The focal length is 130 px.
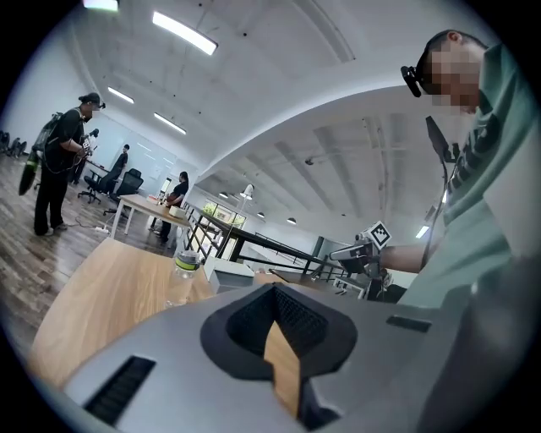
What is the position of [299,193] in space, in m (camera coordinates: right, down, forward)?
(1.375, -1.227, 6.181)

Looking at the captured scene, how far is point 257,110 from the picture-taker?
8.398 ft

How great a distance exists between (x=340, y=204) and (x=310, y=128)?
530.4 cm

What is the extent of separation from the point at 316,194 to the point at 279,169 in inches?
77.89

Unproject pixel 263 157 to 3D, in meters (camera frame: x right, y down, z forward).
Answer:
(-0.328, -2.291, 4.571)

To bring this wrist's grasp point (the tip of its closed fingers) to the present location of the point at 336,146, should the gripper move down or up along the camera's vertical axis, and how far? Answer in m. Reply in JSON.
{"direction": "up", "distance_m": 1.795}

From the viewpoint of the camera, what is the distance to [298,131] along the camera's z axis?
1170 millimetres

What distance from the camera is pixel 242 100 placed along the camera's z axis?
2.37 meters

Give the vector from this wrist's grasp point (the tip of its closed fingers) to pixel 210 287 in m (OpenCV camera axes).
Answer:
(-0.269, 0.247, 0.366)

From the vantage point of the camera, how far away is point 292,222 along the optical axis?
22.219 feet

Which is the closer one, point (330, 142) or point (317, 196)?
point (330, 142)

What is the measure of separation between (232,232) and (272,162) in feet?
14.06

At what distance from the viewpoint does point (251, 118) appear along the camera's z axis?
9.493 ft

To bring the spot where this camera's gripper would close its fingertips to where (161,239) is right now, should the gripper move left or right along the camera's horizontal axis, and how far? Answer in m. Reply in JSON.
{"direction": "left", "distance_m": 2.478}

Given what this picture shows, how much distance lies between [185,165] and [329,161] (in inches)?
202.20

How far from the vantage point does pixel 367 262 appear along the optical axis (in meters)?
0.31

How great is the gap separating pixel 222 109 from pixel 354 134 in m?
3.43

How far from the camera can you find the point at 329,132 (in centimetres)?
238.9

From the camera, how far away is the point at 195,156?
4.50 m

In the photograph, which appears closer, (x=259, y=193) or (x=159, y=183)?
(x=159, y=183)

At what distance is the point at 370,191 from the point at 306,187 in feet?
8.42

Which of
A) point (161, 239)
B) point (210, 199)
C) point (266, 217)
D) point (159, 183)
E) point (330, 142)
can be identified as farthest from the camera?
point (266, 217)

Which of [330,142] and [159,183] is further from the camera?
[159,183]

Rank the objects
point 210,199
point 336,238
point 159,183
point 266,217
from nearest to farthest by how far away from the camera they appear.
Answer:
point 159,183 < point 336,238 < point 210,199 < point 266,217

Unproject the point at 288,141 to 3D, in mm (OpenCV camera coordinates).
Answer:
(479, -2189, 3321)

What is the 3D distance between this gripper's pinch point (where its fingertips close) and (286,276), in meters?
1.39

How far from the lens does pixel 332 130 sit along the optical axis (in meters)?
2.31
